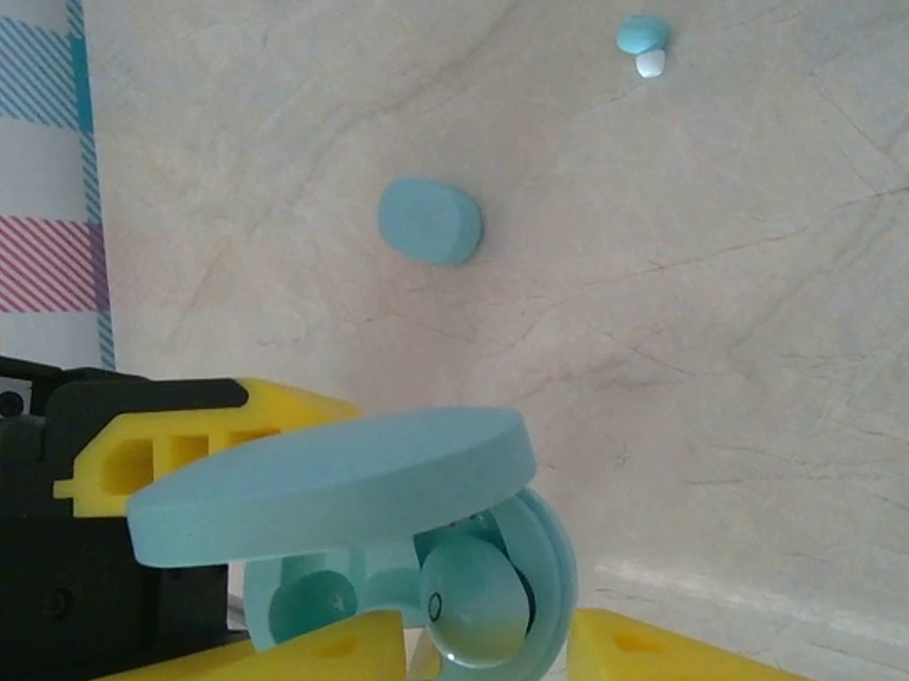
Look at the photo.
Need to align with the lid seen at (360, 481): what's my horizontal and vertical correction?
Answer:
1.5 cm left and 2.8 cm up.
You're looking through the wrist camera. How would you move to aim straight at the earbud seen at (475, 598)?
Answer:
0.1 cm left and 0.5 cm up.
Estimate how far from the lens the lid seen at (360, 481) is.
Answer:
8.0 cm.
